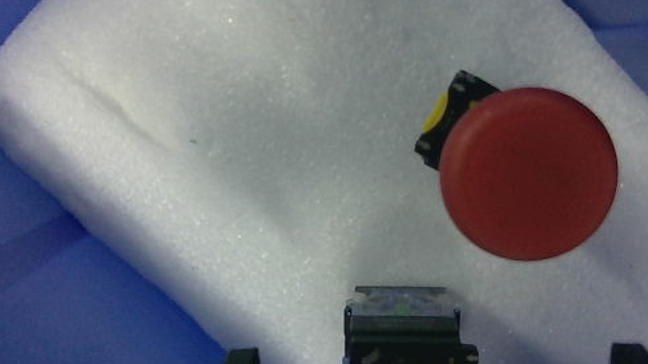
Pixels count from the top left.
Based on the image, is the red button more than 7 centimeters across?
No
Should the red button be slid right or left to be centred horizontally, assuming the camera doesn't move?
left
